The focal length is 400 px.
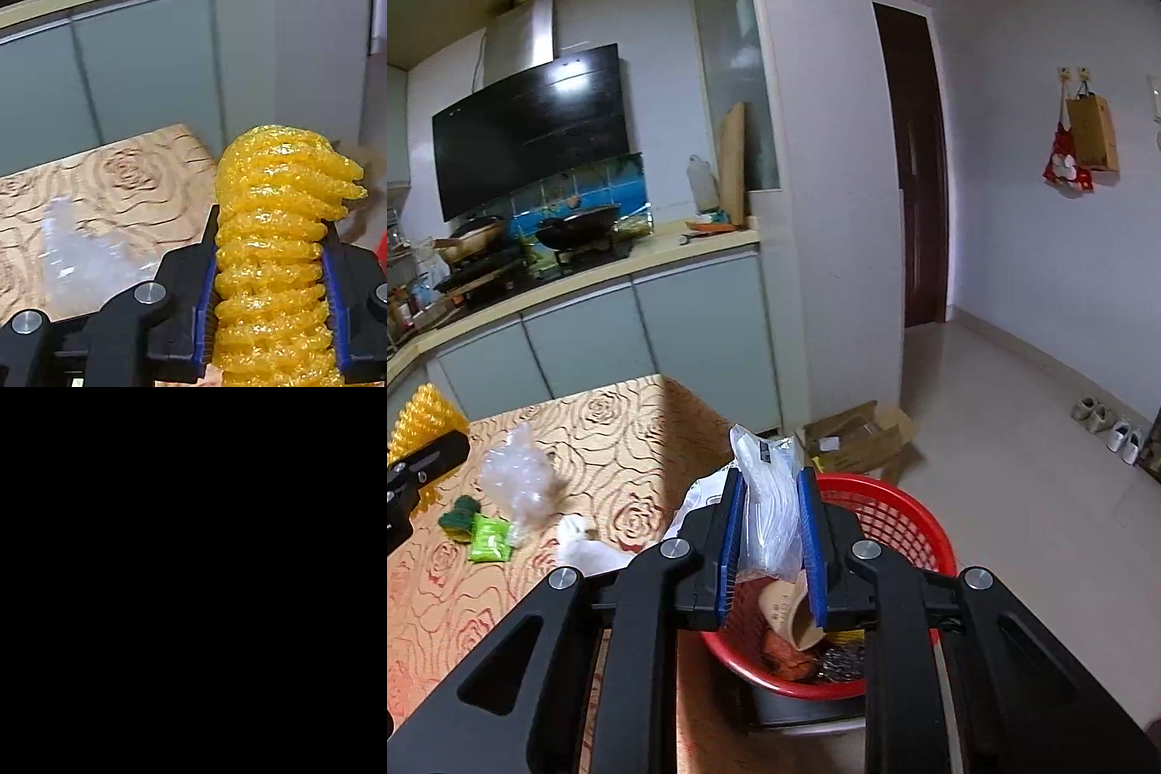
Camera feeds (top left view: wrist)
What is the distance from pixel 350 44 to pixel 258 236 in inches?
39.71

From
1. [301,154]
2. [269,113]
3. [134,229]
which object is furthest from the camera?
[269,113]

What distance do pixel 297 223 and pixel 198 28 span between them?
3.373ft

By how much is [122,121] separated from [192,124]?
0.725ft

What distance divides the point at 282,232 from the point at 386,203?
1.309 metres

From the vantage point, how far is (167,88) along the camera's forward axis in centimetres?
108.4

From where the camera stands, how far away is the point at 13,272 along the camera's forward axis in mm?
344

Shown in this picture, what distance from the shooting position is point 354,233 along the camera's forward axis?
44.41 inches

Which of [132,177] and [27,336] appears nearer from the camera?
[27,336]

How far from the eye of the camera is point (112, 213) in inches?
15.40

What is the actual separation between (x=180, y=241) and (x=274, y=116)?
691 mm

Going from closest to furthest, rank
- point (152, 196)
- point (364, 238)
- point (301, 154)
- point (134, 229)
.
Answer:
point (301, 154) → point (134, 229) → point (152, 196) → point (364, 238)

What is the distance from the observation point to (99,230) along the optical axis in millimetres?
375

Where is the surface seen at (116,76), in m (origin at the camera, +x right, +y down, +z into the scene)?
(-0.204, -0.293, 0.998)

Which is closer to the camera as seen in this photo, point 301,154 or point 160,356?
point 160,356

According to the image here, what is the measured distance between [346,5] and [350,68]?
186 millimetres

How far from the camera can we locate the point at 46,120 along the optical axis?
3.203 ft

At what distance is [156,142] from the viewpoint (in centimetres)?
47.6

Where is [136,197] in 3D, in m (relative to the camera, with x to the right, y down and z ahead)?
(-0.058, 0.005, 0.405)

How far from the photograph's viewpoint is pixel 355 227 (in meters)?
1.115

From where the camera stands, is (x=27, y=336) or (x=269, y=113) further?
(x=269, y=113)

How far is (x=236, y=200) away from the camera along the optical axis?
0.096m

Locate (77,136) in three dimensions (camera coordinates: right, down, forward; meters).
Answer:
(-0.311, -0.140, 1.044)
